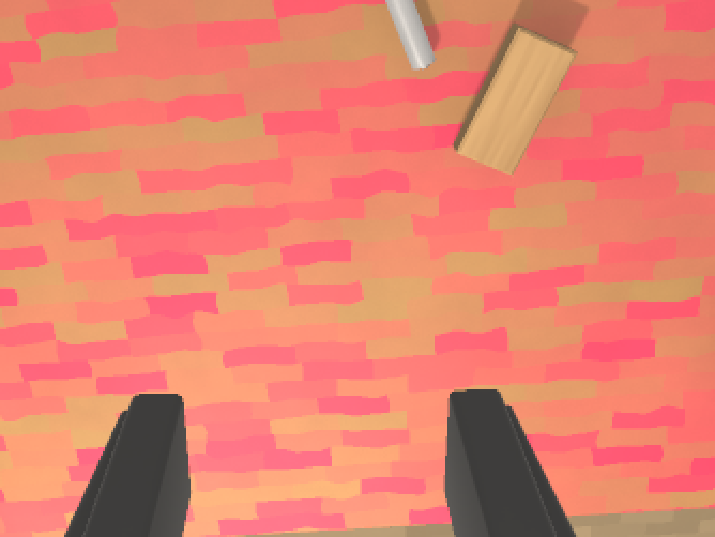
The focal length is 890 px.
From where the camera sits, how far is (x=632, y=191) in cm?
41.1

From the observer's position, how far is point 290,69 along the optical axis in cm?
38.3

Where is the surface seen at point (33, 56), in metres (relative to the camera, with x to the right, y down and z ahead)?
(-0.140, -0.091, 0.376)

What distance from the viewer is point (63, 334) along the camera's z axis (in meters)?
0.43

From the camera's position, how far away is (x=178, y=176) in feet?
1.31

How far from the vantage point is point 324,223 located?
41.1 centimetres

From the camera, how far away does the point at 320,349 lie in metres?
0.44

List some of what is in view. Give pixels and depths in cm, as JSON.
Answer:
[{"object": "block", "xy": [514, 99], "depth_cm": 37.8}, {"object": "battery", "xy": [405, 13], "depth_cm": 36.6}]

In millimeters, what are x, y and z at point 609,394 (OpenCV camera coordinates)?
(126, 64, 454)

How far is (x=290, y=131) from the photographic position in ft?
1.29

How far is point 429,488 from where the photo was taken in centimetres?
47.3
